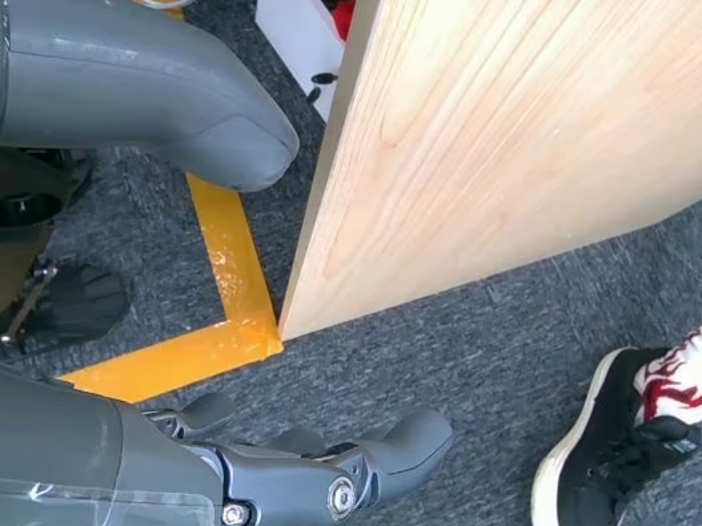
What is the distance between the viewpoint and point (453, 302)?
0.885 metres

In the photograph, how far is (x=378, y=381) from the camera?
2.720ft

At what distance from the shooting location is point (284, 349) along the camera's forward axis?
2.689 ft

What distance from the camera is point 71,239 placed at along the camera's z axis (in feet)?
2.656

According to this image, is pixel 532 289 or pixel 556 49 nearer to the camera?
pixel 556 49

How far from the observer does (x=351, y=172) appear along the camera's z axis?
33.6 cm

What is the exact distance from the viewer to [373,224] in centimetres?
44.7

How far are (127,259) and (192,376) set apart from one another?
198mm

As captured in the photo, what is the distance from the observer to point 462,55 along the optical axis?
0.257 m

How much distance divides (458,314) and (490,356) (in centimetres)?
7.6

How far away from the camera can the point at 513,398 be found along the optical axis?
2.808ft

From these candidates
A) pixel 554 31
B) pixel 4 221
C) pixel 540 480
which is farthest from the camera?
pixel 540 480

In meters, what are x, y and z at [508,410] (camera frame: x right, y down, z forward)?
(0.226, 0.216, 0.849)

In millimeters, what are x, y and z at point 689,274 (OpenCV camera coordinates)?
(541, 21, 972)

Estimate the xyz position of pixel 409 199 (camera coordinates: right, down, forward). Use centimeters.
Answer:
(4.1, -4.6, 42.1)

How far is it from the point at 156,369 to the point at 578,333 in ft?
2.074

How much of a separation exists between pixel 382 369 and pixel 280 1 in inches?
22.56

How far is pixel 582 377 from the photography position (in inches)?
34.85

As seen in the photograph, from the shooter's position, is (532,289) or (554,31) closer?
(554,31)

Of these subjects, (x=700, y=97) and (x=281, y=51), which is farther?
(x=281, y=51)

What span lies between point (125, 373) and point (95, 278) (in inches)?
5.58

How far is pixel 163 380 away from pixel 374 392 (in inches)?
11.82

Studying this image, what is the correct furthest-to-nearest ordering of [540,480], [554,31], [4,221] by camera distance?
[540,480], [4,221], [554,31]
